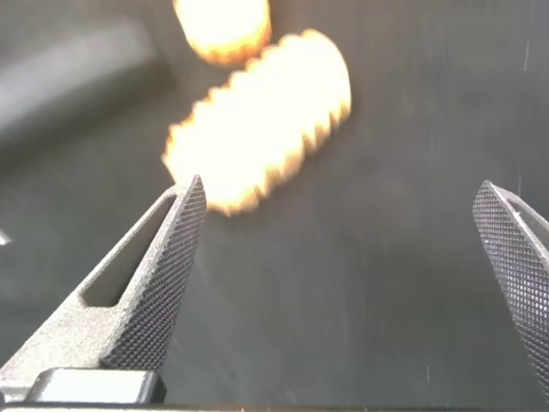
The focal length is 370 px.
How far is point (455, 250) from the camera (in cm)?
24.2
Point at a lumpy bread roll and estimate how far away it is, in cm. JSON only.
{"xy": [264, 119], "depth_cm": 25.3}
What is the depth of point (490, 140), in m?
0.28
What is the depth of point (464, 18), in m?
0.33
